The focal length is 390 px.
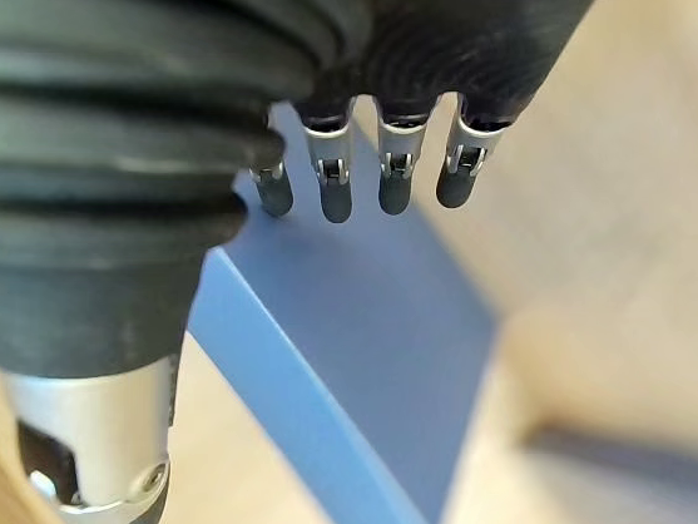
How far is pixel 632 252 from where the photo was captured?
0.258 m

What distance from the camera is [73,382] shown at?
0.210ft

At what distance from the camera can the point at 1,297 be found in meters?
0.055

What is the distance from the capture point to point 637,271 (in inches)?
10.29

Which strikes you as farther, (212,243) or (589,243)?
(589,243)

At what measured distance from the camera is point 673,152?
210mm

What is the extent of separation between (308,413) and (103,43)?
0.145m

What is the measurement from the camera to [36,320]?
2.26 inches

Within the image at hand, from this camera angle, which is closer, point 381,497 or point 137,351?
point 137,351

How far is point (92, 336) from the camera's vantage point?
2.43 inches

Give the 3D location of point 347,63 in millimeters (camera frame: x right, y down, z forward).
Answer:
(-1, -37, 78)

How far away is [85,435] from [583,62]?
10.05 inches

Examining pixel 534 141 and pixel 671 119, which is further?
pixel 534 141

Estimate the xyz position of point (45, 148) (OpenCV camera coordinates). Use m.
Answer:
(-0.033, -0.013, 0.041)

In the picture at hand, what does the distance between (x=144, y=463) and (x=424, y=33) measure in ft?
0.335

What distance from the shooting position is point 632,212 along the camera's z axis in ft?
0.803

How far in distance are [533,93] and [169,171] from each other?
83 mm
